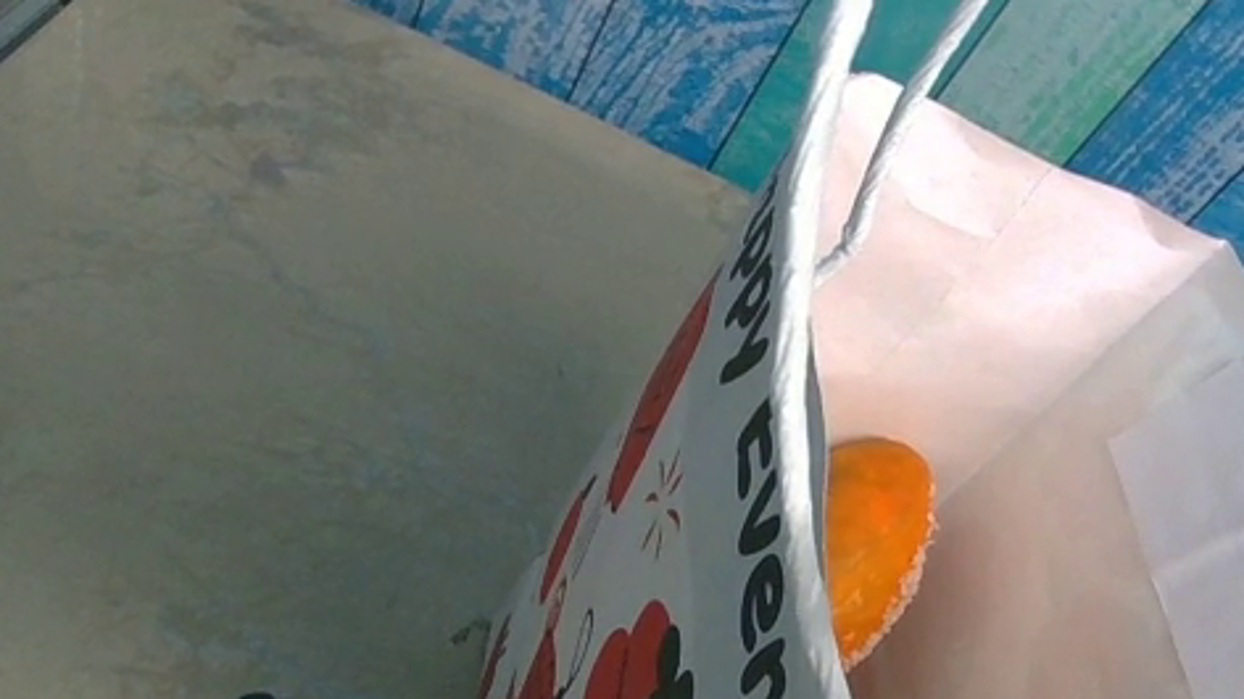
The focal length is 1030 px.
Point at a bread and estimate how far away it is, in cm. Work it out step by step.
Position in the image: (871, 539)
Opposite edges: (880, 439), (880, 639)
Size in the image = 639 − 439 = 200 px
Physical size ≈ 5.7 cm
Distance = focal length × physical size ÷ size in the image = 1030 × 5.7 ÷ 200 = 29.4 cm
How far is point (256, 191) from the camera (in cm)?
45.1
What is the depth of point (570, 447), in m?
0.453
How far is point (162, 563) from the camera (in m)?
0.340
